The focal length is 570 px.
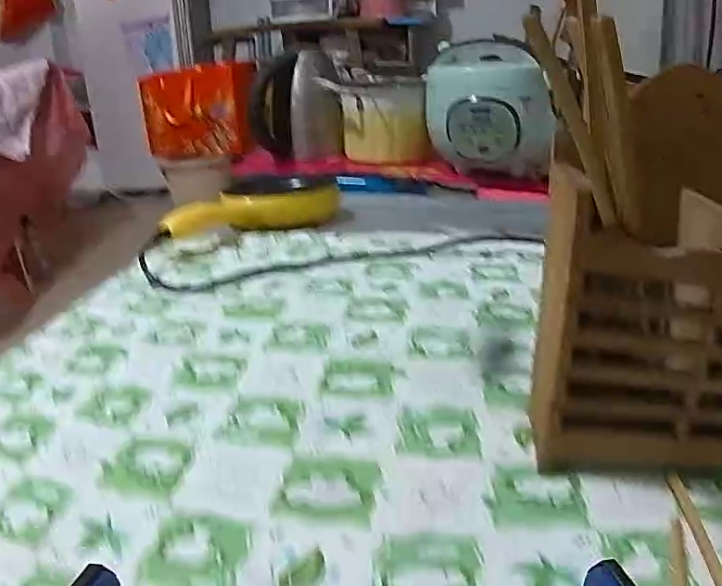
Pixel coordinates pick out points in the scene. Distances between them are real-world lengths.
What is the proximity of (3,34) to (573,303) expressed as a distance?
3.05 meters

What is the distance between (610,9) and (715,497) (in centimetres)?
224.8

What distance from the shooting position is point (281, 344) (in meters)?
0.38

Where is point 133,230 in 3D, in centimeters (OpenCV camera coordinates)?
(-90.4, -28.1, 216.1)

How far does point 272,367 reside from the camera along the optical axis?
34.8 cm

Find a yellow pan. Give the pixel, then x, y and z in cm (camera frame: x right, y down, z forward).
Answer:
[278,204], at (-9.6, -10.7, 66.6)

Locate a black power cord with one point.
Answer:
[314,263]

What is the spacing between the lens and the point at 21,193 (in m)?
1.53

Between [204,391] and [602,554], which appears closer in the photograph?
[602,554]

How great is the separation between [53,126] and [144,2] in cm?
83.2

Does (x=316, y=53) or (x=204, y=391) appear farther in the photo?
(x=316, y=53)

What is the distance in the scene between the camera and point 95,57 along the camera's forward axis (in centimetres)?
223.8

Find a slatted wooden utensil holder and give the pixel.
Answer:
(675, 344)

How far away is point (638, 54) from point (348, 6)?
1.13 meters

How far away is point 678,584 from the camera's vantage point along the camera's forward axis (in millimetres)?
184

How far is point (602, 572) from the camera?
95mm

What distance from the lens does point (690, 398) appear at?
0.755 feet

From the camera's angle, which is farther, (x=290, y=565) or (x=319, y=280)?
(x=319, y=280)

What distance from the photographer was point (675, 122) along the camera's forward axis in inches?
9.63

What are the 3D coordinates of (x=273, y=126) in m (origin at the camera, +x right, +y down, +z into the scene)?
(-0.162, -0.323, 1.054)
